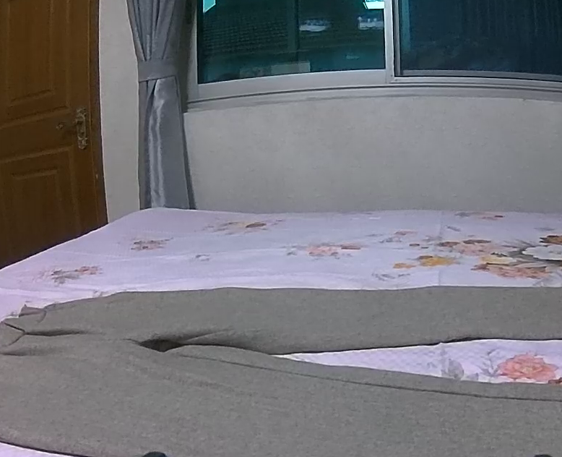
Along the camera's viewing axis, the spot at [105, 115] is 220.2 centimetres out.
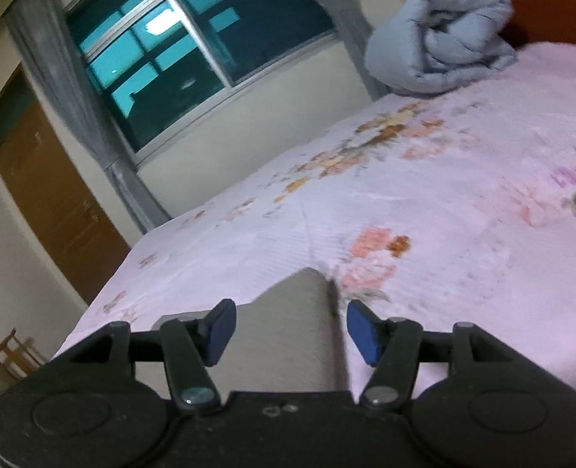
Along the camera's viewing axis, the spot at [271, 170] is 113.5 centimetres out.
